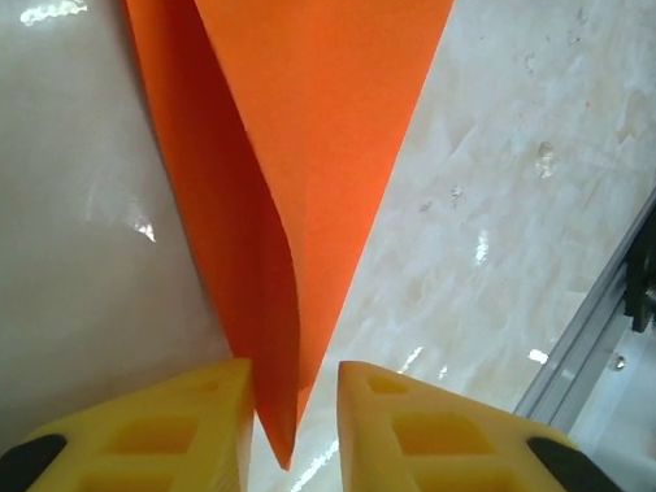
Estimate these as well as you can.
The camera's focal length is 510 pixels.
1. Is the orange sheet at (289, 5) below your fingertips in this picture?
No.
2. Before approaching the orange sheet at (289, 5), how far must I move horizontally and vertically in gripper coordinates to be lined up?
Move 0.2 centimeters left and 6.3 centimeters up.
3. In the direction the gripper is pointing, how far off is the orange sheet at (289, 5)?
Estimated 2.5 centimeters.
